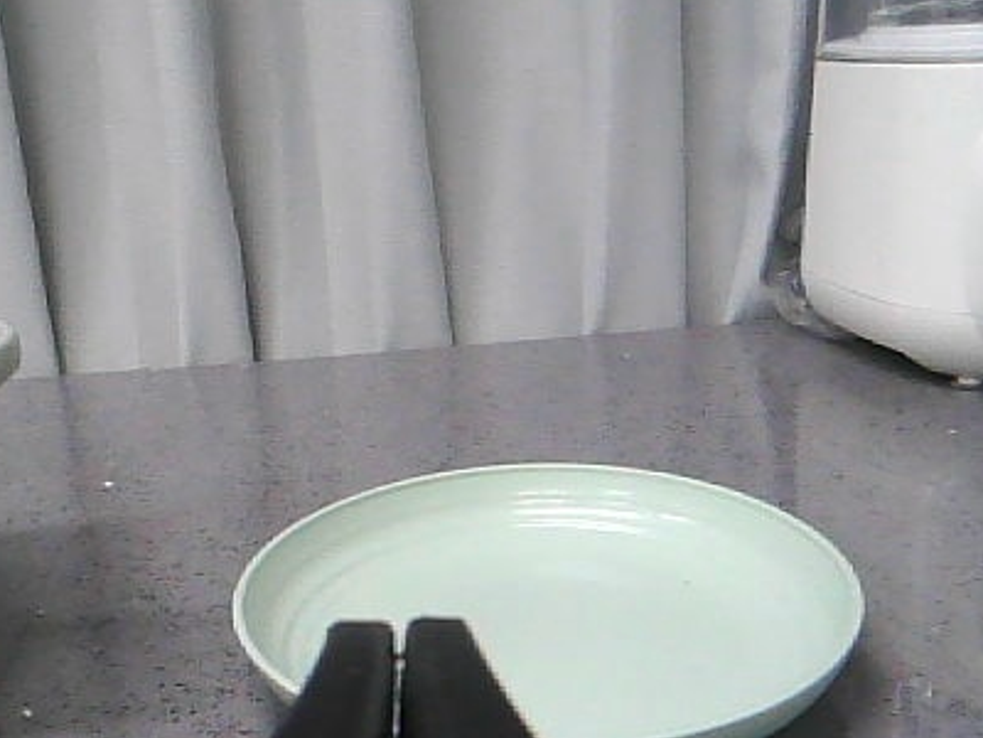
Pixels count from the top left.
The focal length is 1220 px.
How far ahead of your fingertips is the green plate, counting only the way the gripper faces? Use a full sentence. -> To be level with the green plate, the gripper must still advance 0.263 metres.
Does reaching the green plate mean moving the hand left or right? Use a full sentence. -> Compared with the jaws, the green plate is off to the right.
